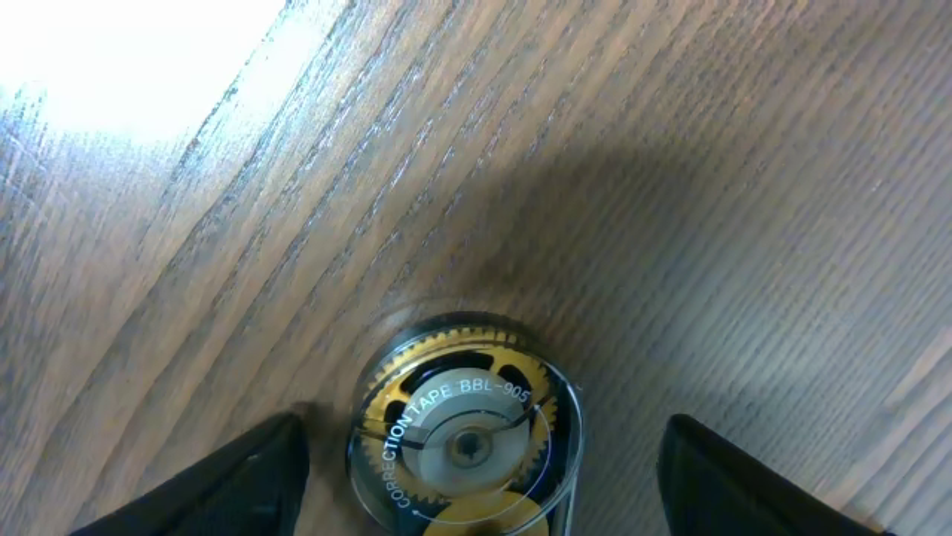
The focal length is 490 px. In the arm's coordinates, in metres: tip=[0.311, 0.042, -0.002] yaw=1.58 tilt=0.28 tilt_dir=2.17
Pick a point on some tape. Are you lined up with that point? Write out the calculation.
Tape: at (463, 425)
Spot straight below the gripper: (471, 431)
Gap right in the image ~ -0.002 m
Gap up in the image ~ 0.002 m
Image right, in the arm's axes = (cos(yaw), sin(yaw)) = (cos(1.58), sin(1.58)) = (-0.009, 1.000)
Image up, in the arm's axes = (-sin(yaw), cos(yaw)) = (-1.000, -0.009)
Move = gap right * image right + gap up * image up = -0.002 * (-0.009, 1.000) + 0.002 * (-1.000, -0.009) = (-0.002, -0.002) m
New position = tip + move = (0.311, 0.042) + (-0.002, -0.002) = (0.309, 0.040) m
Length of the move = sqrt((-0.002)**2 + (-0.002)**2) = 0.003 m
Lined up (within 0.02 m)? 0.003 < 0.02, so yes
